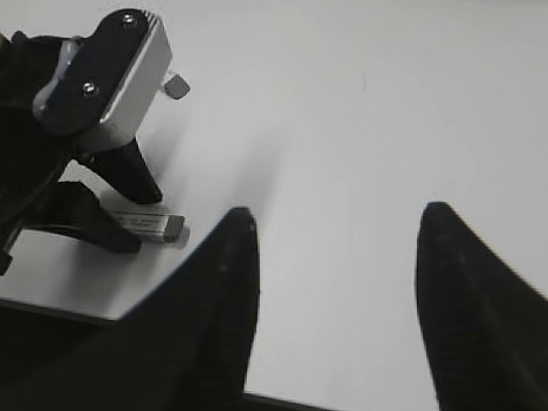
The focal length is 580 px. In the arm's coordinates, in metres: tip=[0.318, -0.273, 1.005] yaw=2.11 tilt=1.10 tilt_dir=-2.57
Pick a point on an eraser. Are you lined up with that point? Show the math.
Eraser: at (143, 221)
Going straight down, the gripper lands: below the image
Offset right in the image ~ -0.129 m
Offset up in the image ~ 0.125 m
Image right, in the arm's axes = (cos(yaw), sin(yaw)) = (cos(2.11), sin(2.11)) = (-0.513, 0.858)
Image up, in the arm's axes = (-sin(yaw), cos(yaw)) = (-0.858, -0.513)
Move = offset right * image right + offset up * image up = -0.129 * (-0.513, 0.858) + 0.125 * (-0.858, -0.513) = (-0.041, -0.175) m
Goal = tip + move = (0.318, -0.273) + (-0.041, -0.175) = (0.277, -0.448) m
Length of the move = sqrt((-0.041)**2 + (-0.175)**2) = 0.180 m
Lined up (within 0.02 m)? 0.180 >= 0.02, so no
